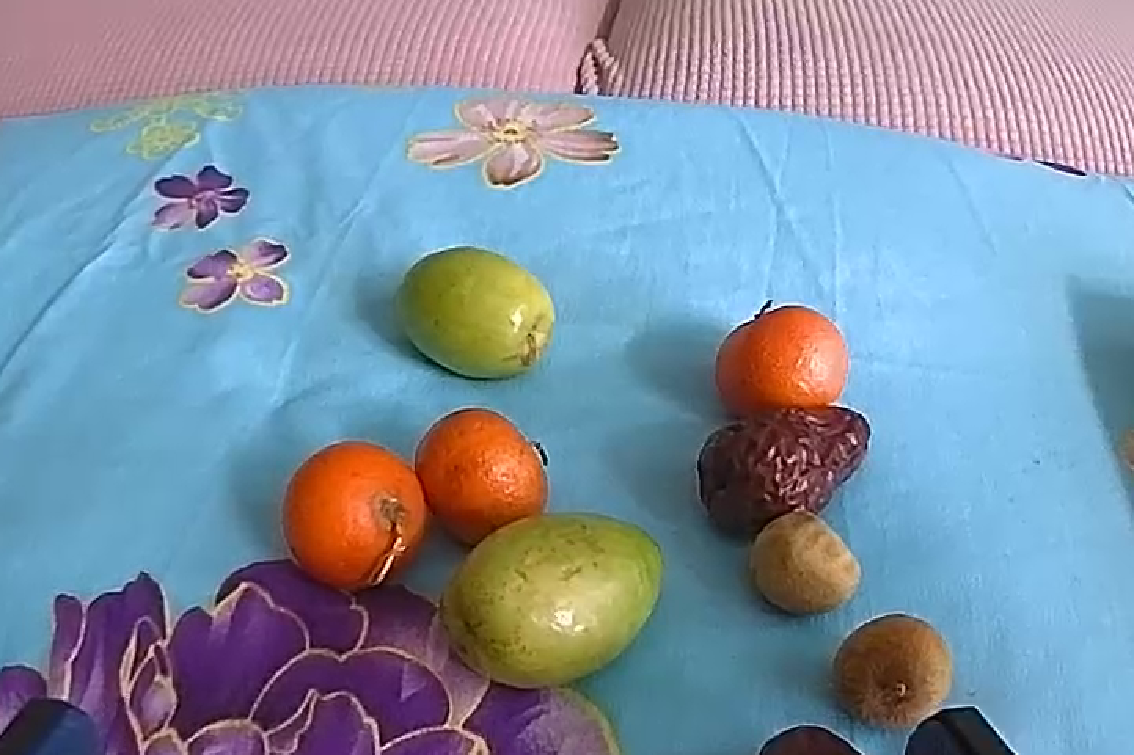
Which is the closer of the two, the large green fruit @ <552, 597> or the orange @ <481, 477>? Answer in a sentence.
The large green fruit is nearer the lens.
The large green fruit @ <552, 597> — how wide is it in reality? Answer in a sentence.
It's about 4.7 cm across.
